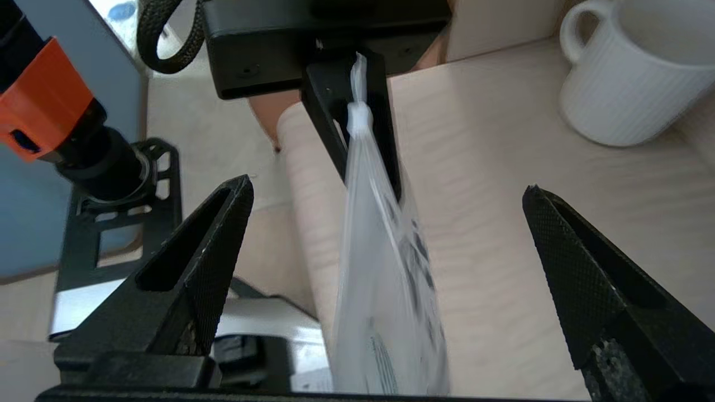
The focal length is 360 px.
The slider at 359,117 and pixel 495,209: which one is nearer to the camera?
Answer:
The closer one is the slider at 359,117.
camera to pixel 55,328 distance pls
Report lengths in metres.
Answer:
I'd estimate 0.426m.
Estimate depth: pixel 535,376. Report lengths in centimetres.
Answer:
I'd estimate 24.4cm.
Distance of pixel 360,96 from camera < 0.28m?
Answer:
Yes
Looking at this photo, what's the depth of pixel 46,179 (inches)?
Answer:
Approximately 34.0in.
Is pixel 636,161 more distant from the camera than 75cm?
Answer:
No
